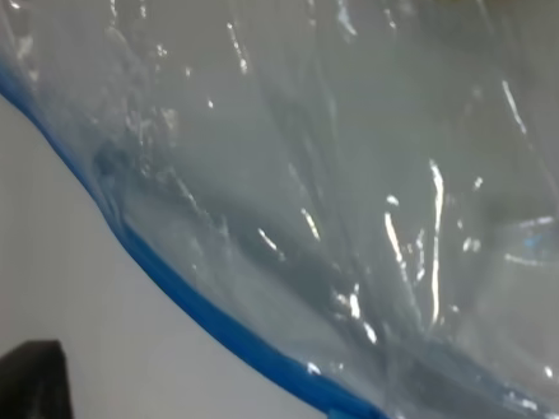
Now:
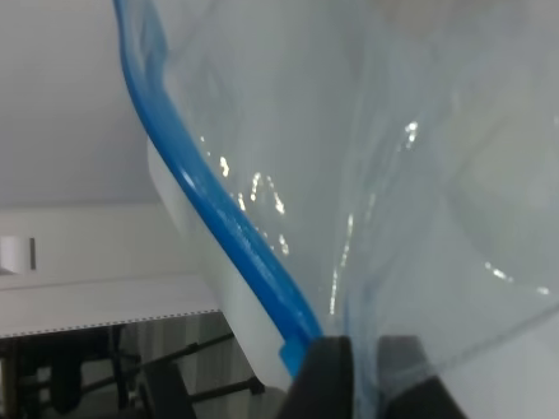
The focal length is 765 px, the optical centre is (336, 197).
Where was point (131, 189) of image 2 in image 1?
out of view
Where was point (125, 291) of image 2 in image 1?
out of view
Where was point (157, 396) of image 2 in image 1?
on the gripper
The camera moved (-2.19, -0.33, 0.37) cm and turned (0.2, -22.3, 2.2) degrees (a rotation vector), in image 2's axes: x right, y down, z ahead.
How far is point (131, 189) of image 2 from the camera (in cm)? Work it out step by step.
Match in image 1: out of view, so can't triangulate
Depth ~ 91.0 cm
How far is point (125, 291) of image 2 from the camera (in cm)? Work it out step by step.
Match in image 1: out of view, so can't triangulate
Depth ~ 97.7 cm
